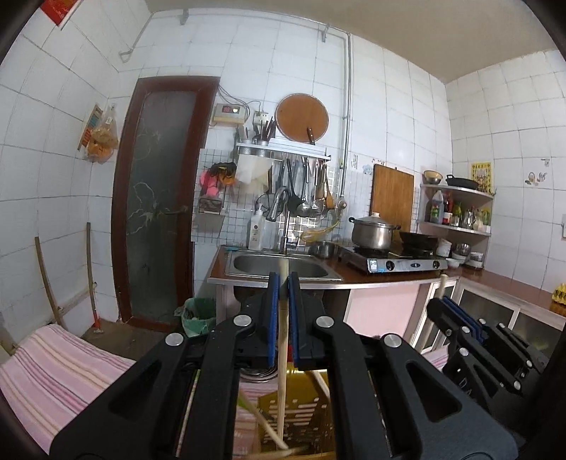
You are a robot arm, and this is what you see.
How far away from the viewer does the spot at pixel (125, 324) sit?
I'd estimate 125.9 centimetres.

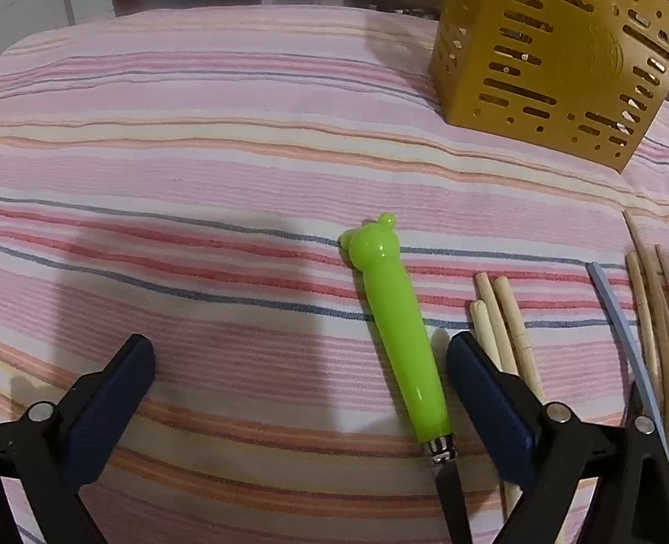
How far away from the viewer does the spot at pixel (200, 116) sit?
I'd estimate 16.7 centimetres.

